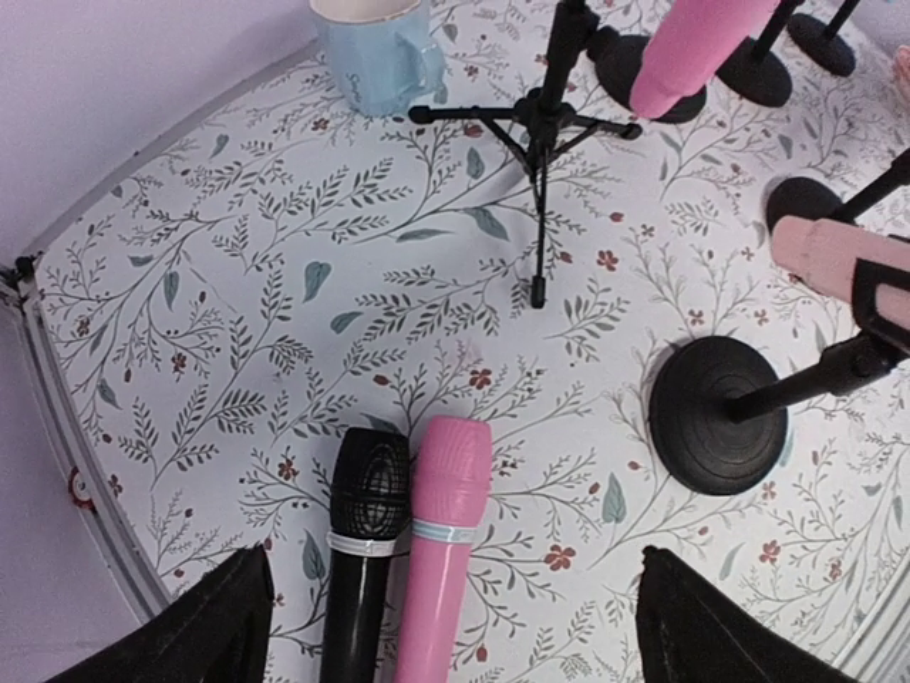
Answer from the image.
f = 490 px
In standard image coordinates, where y grows downward, which of the blue mug or the pink plastic microphone @ (452,473) has the larger y value? -> the pink plastic microphone
Trimming the picture strip by strip from its top, does the black microphone @ (371,480) survive longer than the blue mug? -> yes
